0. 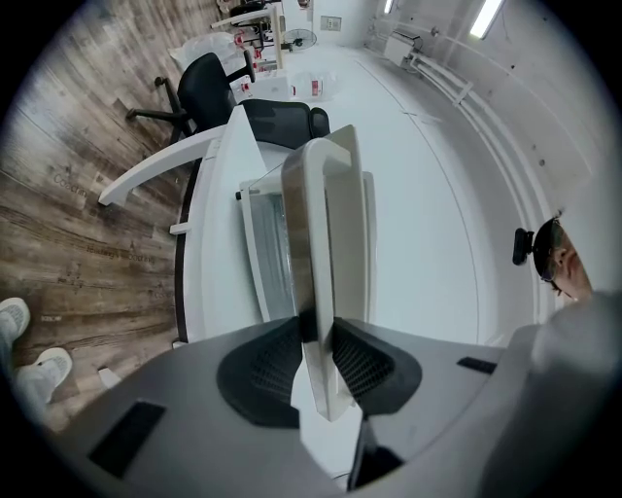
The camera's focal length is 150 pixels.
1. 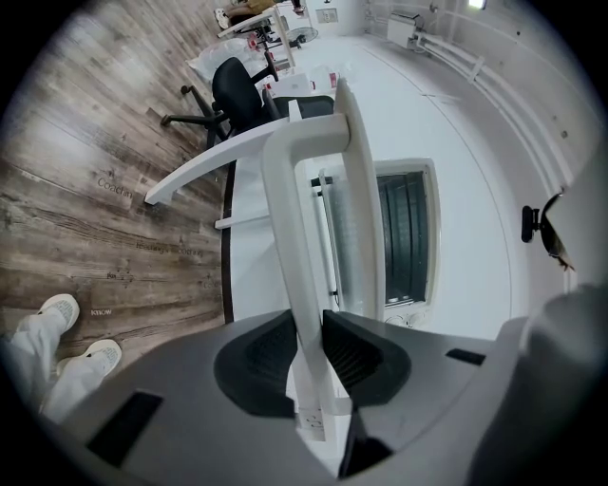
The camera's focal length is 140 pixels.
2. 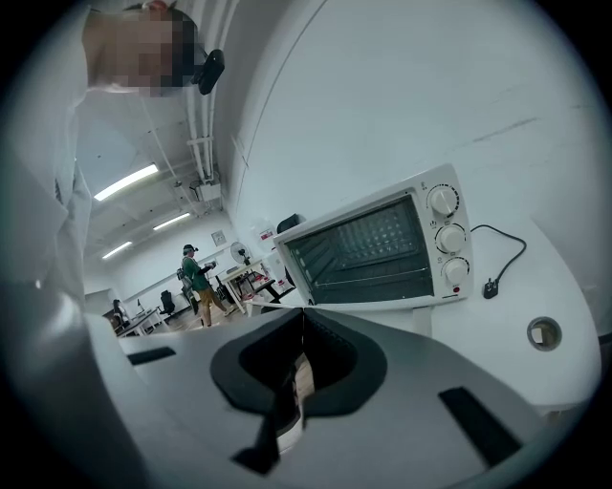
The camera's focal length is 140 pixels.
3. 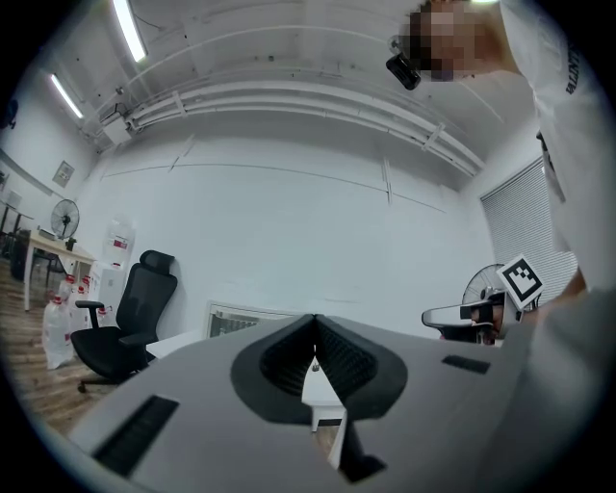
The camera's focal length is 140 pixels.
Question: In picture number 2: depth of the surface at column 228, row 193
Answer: 142.7 in

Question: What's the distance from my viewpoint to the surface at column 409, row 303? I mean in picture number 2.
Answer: 9.7 in

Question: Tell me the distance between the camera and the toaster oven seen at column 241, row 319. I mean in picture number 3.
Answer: 17.4 in

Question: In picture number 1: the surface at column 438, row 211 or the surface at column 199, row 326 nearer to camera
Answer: The surface at column 438, row 211

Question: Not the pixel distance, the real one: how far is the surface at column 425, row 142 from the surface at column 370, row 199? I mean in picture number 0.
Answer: 61.8 in

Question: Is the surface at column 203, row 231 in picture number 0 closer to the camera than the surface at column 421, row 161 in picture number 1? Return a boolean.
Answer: True

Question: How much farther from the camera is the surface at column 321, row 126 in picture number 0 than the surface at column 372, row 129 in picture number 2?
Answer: 15.1 in

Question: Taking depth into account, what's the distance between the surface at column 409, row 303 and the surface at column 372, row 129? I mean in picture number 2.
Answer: 27.3 in

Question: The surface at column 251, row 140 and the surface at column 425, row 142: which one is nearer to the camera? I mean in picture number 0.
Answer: The surface at column 251, row 140

